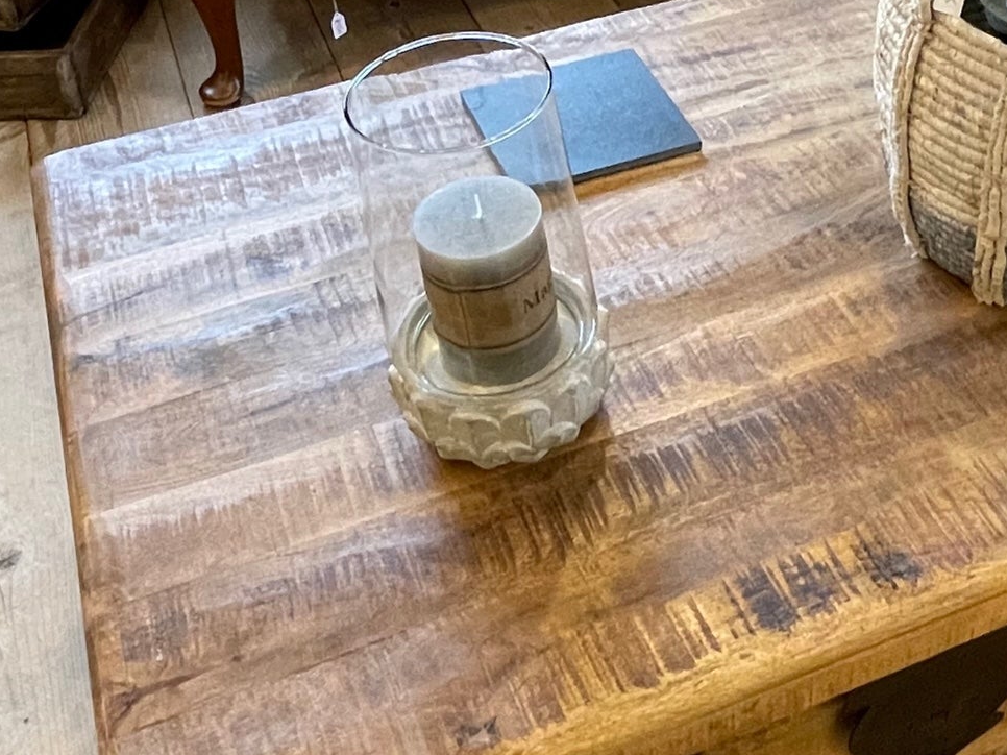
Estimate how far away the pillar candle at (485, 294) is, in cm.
77.7
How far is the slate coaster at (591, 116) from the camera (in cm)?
107.3
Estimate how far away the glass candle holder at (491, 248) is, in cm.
79.6
